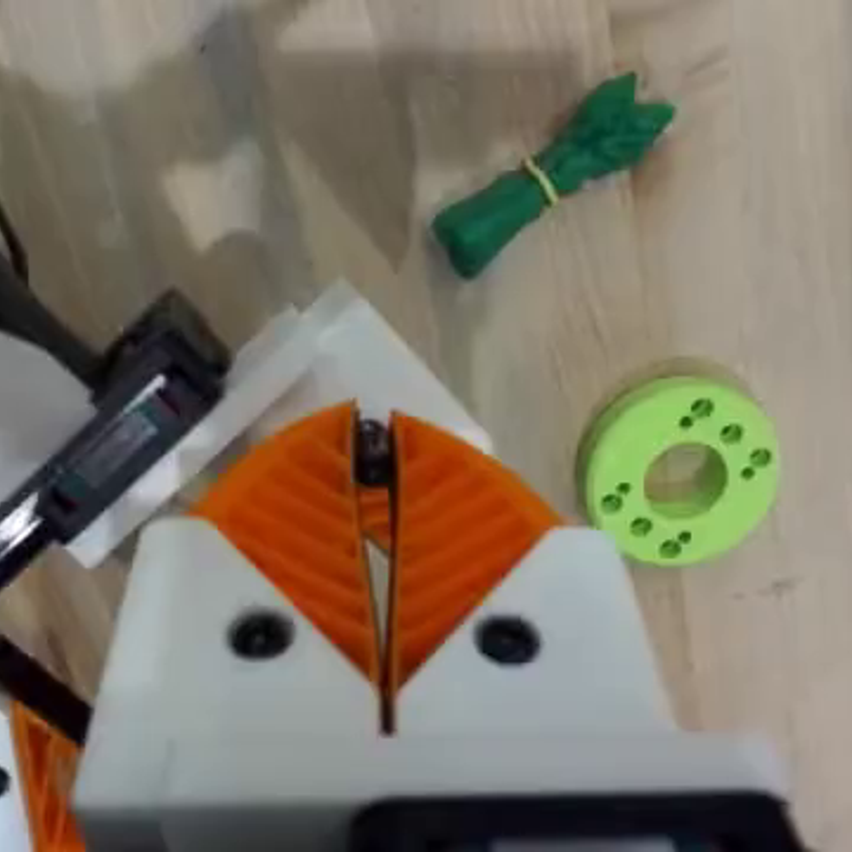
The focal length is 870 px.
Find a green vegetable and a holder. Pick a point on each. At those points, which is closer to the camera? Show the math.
Green vegetable: at (552, 162), depth: about 34.2 cm
Holder: at (102, 474), depth: about 18.8 cm
Depths: 18.8 < 34.2
Answer: holder
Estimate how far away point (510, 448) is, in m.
0.403
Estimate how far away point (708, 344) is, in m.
0.391
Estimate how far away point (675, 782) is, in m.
0.094
